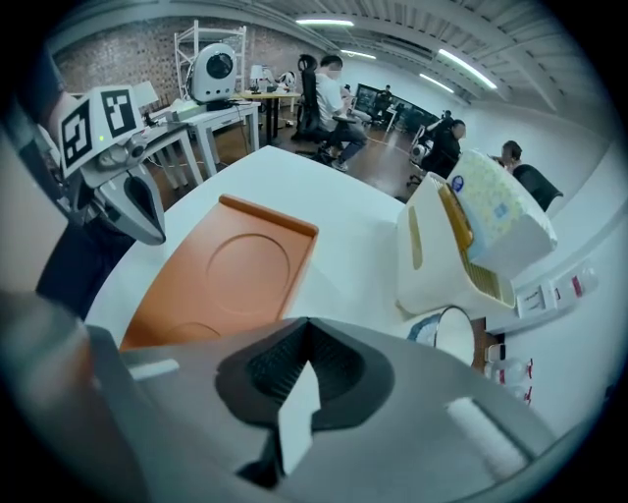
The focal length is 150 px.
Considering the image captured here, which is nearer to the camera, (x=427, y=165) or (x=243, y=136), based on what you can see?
(x=427, y=165)

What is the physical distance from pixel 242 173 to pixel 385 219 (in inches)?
13.80

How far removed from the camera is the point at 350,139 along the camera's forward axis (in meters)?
1.306

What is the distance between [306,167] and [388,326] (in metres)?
0.395

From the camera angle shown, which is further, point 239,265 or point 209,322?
point 239,265

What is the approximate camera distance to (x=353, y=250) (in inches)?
10.07

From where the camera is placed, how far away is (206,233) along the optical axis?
0.149 m

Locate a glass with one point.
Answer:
(454, 336)

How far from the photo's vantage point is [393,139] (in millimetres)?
3033

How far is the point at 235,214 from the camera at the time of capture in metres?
0.167

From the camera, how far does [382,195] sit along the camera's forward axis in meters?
0.355

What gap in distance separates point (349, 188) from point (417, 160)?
294.8 centimetres

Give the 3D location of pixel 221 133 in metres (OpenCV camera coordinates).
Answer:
(-1.673, -2.086, 2.078)

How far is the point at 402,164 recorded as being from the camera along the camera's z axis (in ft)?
7.356

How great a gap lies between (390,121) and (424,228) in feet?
16.586

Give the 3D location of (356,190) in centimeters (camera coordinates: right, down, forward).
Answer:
(11.0, -14.0, 34.7)

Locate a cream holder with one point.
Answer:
(471, 237)

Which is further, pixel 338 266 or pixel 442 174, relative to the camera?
pixel 442 174

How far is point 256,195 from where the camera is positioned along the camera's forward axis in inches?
11.36
